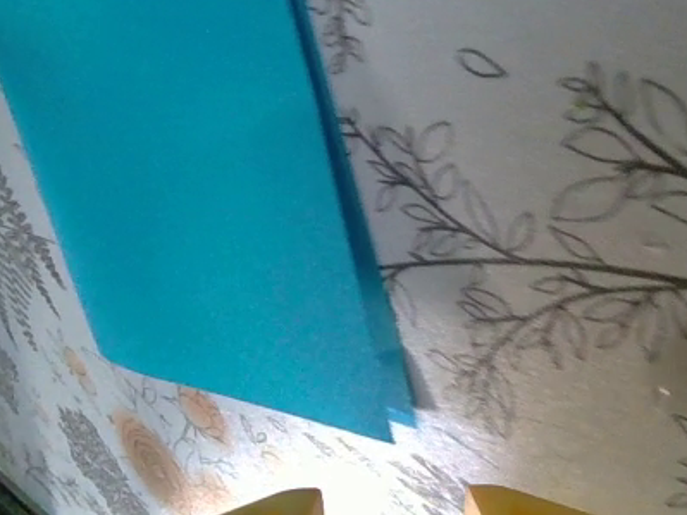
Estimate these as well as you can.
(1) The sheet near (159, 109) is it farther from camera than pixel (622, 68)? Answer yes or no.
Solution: yes
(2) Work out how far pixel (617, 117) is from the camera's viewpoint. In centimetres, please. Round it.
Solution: 6 centimetres or so.
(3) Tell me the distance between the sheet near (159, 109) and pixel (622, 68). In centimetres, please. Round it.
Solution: Around 8 centimetres, point to point.
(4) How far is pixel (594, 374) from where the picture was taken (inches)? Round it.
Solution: The depth is 3 inches.
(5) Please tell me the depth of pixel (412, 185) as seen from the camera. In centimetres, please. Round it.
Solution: Close to 8 centimetres.
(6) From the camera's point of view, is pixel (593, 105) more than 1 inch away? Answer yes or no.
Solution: yes
